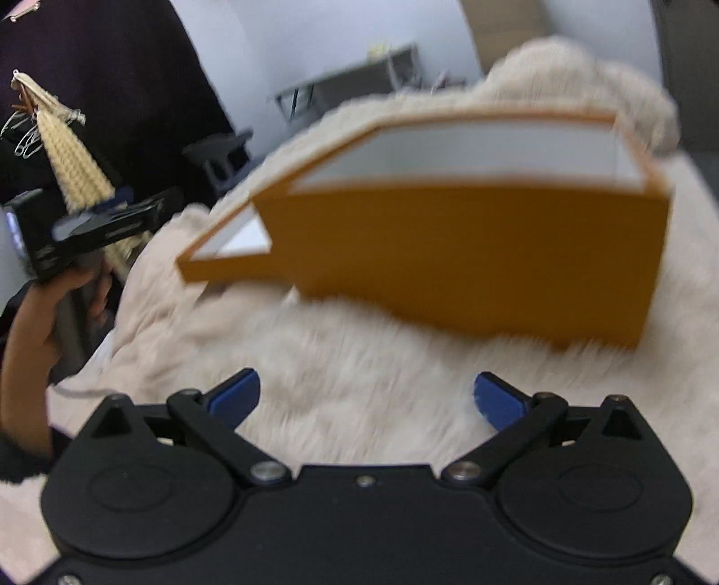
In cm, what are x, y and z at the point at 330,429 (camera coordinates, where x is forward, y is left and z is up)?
(19.0, 2.2, -7.8)

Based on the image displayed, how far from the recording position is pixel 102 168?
113.7cm

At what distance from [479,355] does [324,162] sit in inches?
9.13

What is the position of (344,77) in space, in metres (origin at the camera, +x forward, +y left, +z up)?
(1.894, 0.158, 1.484)

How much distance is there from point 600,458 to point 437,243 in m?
0.161

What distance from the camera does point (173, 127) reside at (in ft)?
5.226

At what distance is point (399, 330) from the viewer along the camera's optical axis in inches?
9.90

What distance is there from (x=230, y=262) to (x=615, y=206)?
1.447 ft

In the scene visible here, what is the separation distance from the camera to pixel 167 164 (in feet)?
5.195

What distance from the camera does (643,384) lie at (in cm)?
15.4

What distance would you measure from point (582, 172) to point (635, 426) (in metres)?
0.321

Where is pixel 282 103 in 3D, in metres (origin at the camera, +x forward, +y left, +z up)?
(2.127, 0.630, 1.451)

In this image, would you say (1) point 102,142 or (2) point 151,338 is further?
(1) point 102,142

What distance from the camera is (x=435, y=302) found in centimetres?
23.4

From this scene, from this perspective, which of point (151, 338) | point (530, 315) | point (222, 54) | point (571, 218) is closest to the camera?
point (571, 218)

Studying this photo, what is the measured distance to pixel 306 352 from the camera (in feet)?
0.807

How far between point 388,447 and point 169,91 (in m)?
2.307

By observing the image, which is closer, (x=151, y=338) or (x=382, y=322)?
(x=382, y=322)

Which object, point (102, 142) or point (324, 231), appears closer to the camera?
point (324, 231)

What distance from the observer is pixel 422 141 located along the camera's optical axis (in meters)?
0.374

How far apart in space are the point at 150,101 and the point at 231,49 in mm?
954

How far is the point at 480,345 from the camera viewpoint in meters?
0.229

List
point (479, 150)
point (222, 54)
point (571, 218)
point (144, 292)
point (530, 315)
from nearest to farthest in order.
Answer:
point (571, 218), point (530, 315), point (479, 150), point (144, 292), point (222, 54)
